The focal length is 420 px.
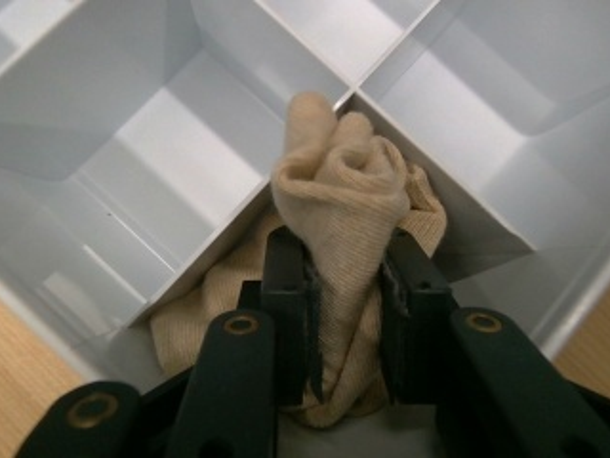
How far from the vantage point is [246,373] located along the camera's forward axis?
5.5cm

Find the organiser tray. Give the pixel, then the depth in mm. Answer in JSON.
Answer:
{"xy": [134, 144], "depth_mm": 148}

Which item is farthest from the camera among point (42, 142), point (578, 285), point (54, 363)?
point (54, 363)

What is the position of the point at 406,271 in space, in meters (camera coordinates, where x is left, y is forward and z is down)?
(-0.019, 0.076, 0.008)

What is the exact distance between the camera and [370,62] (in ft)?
0.523

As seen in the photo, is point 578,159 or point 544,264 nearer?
point 544,264

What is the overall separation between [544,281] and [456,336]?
0.040m

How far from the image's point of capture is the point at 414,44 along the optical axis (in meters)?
0.136

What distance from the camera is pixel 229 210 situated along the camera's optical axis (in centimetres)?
14.9

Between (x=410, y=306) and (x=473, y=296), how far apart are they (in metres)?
0.049

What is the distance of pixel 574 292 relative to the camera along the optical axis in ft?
0.259

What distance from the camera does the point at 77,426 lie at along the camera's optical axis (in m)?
0.050

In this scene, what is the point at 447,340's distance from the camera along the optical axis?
6.8 centimetres

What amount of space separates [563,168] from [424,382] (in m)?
0.089

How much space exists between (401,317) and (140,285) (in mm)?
105

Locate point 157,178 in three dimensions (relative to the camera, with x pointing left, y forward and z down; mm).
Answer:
(53, 148, -18)

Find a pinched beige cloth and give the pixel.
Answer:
(345,205)

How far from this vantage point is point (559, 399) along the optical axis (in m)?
0.051

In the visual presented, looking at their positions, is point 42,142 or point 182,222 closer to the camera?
point 42,142
